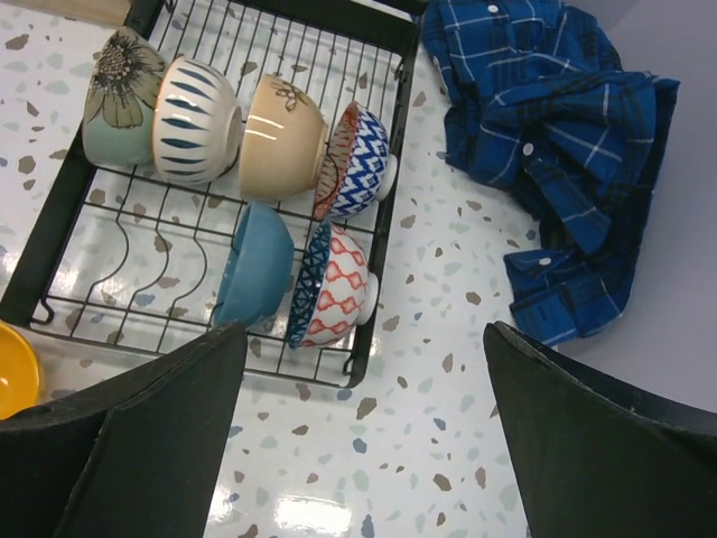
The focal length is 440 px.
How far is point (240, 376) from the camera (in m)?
0.145
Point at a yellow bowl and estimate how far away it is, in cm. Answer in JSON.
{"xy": [18, 359], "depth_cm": 34.7}
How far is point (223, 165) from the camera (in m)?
0.402
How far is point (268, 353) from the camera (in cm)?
43.0
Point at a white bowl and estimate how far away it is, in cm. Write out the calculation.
Location: (197, 112)
Edge pixels: (191, 183), (204, 64)
Size in the image = √((204 − 191)² + (183 − 64)²) = 120 px
True size ≈ 10.1 cm
Depth = focal length × true size / size in the image = 440 × 10.1 / 120 = 37.0 cm
